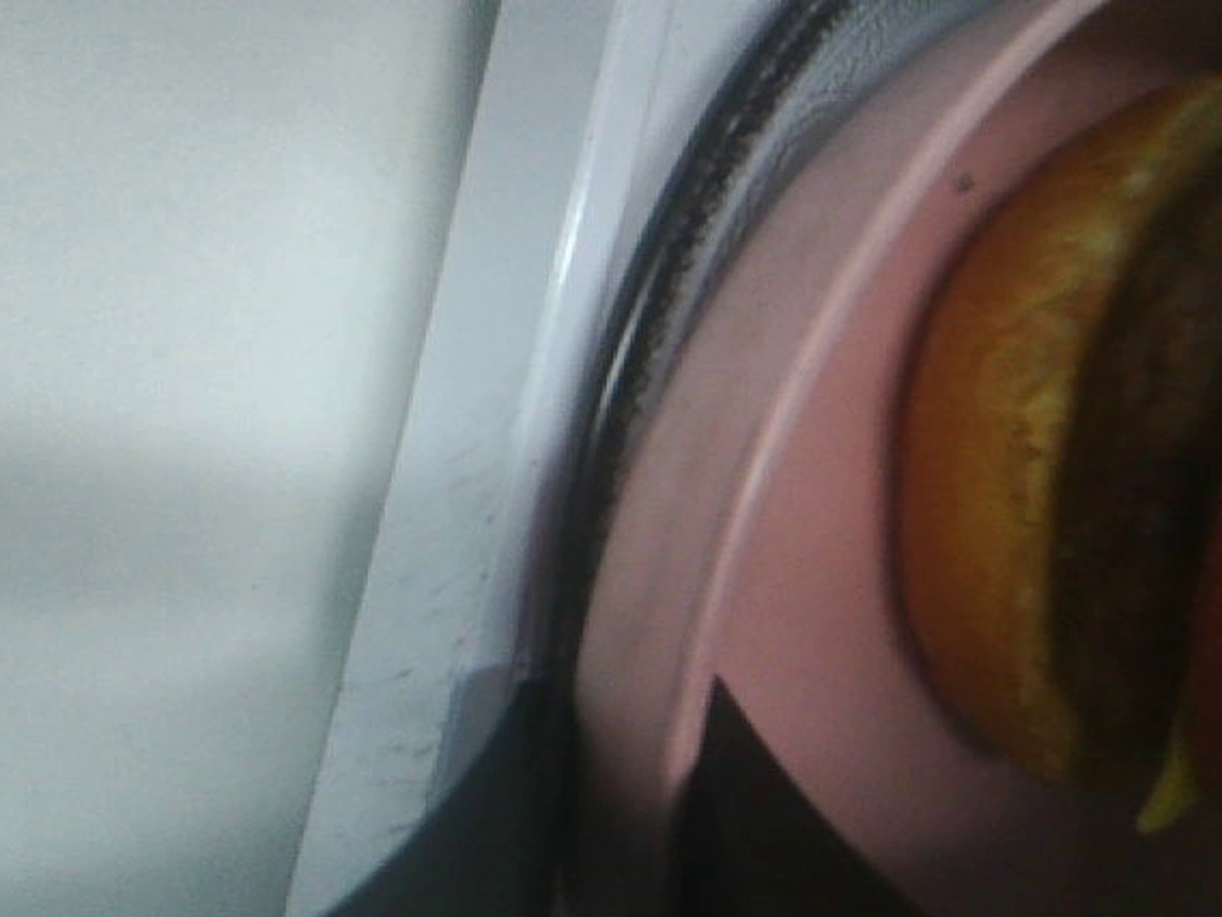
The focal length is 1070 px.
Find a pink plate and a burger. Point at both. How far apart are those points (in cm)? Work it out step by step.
Pink plate: at (786, 560), depth ≈ 13.9 cm
Burger: at (1066, 476), depth ≈ 13.8 cm
Gap across the image ≈ 3.7 cm
Depth gap = 13.9 - 13.8 = 0.1 cm
Distance = sqrt(gap across the image^2 + depth gap^2) = sqrt(3.7^2 + 0.1^2) = 3.7 cm
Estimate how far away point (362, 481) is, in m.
0.165
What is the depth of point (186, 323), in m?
0.147
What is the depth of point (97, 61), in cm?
13.8
